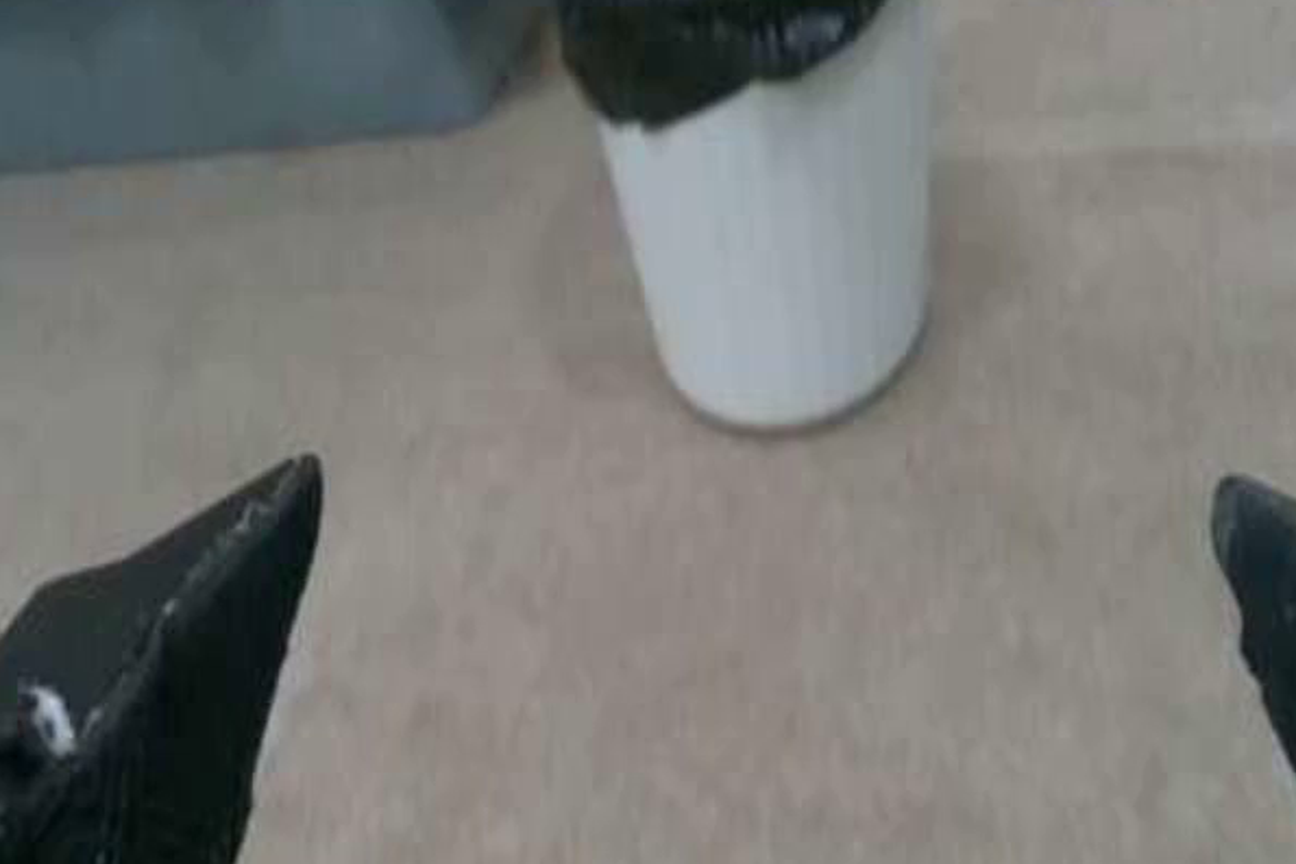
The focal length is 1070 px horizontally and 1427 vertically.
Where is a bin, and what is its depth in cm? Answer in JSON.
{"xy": [765, 99], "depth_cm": 58.6}
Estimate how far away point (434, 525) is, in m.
0.76
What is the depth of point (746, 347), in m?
0.69
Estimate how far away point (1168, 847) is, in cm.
50.8
